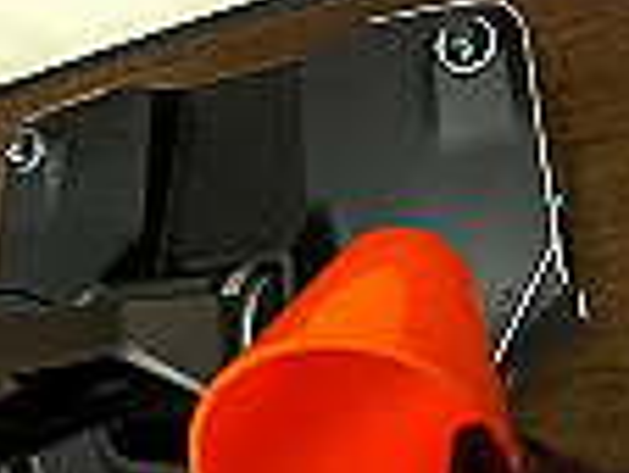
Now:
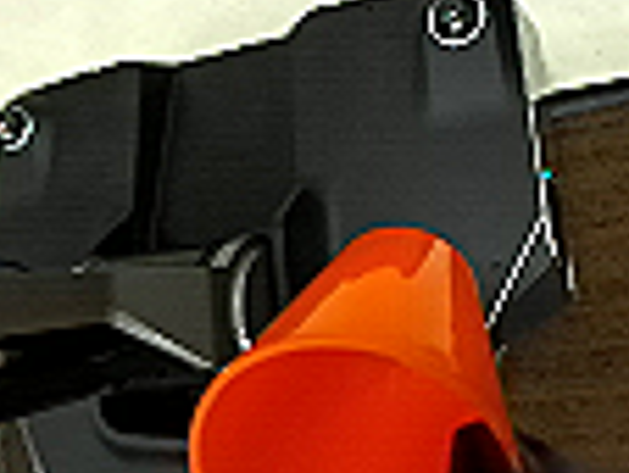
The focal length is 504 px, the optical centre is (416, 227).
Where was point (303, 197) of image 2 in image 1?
[313, 222]
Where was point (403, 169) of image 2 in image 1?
[414, 195]
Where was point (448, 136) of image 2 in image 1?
[458, 162]
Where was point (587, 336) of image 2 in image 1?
[600, 361]
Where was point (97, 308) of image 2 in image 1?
[106, 343]
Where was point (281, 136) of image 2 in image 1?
[291, 159]
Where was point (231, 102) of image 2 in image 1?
[241, 125]
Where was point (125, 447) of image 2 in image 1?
out of view
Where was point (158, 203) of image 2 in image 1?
[168, 225]
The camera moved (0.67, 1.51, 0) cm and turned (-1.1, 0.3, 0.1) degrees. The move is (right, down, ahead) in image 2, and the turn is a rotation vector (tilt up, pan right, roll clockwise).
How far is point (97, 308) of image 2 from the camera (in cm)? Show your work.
Match in image 1: (106, 343)
Lens distortion: small
Without the rotation = (106, 343) rotated by (1.1, -0.3, -0.1) degrees = (104, 334)
Parallax in y = 334 - 308 = 26 px
Pixels from centre = 334 - 227 = 107 px
Depth = (focal length * move down - pixels from centre * move ahead) / parallax = (504 * 1.51 - 107 * 0) / 26 = (761.04 - 0) / 26 = 761.04 / 26 = 29.3 cm
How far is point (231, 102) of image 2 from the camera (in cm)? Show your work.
Match in image 1: (241, 125)
Lens distortion: small
Without the rotation = (241, 125) rotated by (1.1, -0.3, -0.1) degrees = (237, 115)
Parallax in y = 115 - 102 = 13 px
Pixels from centre = 115 - 227 = -112 px
Depth = (focal length * move down - pixels from centre * move ahead) / parallax = (504 * 1.51 - (-112) * 0) / 13 = (761.04 - 0) / 13 = 761.04 / 13 = 58.5 cm
